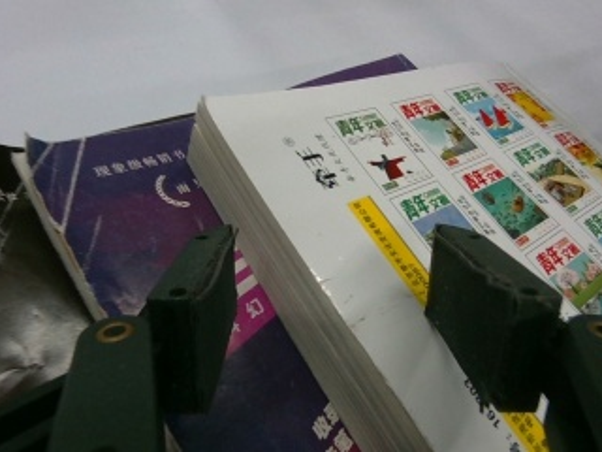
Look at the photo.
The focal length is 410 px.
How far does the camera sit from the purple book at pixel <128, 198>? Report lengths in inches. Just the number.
4.8
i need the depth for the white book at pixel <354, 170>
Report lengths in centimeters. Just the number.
11.4
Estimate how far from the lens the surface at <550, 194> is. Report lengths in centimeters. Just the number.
15.5
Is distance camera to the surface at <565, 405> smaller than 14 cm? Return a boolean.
true
